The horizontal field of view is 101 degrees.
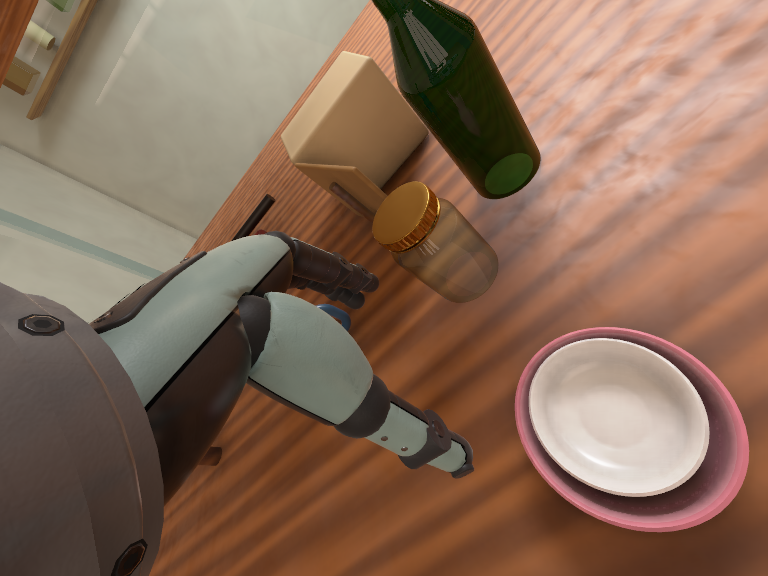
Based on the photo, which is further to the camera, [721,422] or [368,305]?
[368,305]

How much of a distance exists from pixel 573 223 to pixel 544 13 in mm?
326

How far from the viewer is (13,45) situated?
73.4 centimetres

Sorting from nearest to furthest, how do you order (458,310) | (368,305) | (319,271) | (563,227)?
(319,271) → (563,227) → (458,310) → (368,305)

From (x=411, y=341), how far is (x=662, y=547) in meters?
0.21

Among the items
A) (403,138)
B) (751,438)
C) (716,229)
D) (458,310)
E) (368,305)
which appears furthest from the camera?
(403,138)

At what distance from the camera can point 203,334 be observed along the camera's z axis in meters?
0.06

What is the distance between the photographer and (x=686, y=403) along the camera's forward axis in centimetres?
16.0

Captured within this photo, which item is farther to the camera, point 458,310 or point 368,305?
point 368,305

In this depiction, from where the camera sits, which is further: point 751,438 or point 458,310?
point 458,310

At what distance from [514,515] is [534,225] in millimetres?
226

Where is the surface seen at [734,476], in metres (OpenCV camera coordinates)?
(0.149, 0.080, 0.135)

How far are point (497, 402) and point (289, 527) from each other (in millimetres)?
263

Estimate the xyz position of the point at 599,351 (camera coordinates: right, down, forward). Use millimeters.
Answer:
(131, 38, 193)

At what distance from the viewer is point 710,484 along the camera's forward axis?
14.6 centimetres

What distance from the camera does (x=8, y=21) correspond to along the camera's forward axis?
0.67 m

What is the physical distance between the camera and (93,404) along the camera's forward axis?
37 millimetres

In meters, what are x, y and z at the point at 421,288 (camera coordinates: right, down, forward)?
(0.041, 0.001, 0.348)

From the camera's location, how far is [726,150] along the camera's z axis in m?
0.21

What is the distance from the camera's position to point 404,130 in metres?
0.44

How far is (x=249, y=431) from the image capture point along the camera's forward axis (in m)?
0.46

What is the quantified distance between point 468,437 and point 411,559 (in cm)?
10.0

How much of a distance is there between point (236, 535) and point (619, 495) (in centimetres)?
41.6
